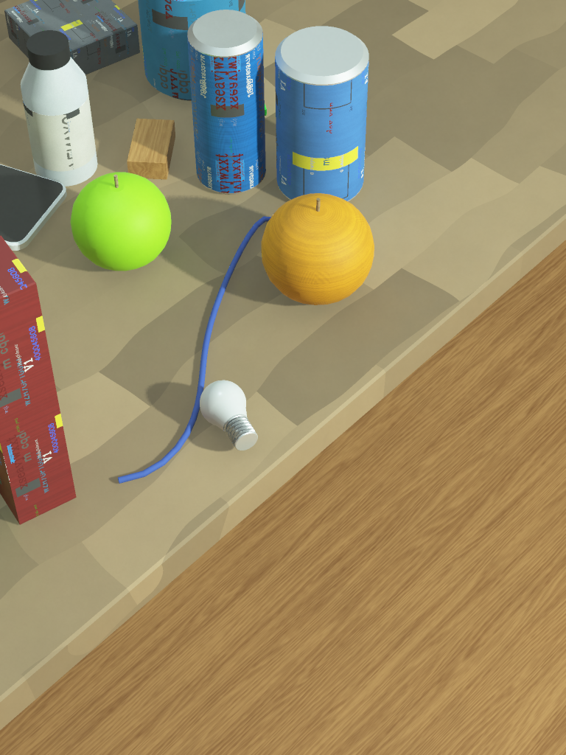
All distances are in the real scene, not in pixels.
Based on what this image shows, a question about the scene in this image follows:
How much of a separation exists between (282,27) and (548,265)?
2.914 ft

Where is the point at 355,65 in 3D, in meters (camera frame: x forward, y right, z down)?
(1.029, 0.050, -0.216)

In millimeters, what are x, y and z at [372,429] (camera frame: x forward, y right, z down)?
(1867, 113, 65)

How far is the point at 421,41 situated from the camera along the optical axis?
124.9 cm

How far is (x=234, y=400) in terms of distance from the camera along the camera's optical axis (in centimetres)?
95.4

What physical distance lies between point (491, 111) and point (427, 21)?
12.9 cm

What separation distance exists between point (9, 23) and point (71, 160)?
0.632 feet

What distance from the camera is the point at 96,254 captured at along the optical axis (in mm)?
1037

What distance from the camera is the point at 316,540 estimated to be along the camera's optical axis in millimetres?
1757

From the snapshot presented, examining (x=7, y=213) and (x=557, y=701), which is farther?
(x=557, y=701)

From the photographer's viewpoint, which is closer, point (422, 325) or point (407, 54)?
point (422, 325)

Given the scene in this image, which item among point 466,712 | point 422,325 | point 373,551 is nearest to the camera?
point 422,325

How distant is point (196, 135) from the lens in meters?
1.095

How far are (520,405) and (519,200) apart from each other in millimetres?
802

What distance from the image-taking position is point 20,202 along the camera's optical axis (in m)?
1.108

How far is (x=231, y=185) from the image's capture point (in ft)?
3.648

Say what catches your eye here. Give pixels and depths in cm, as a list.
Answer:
- can (228,100): 105.2 cm

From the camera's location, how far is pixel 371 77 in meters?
1.217
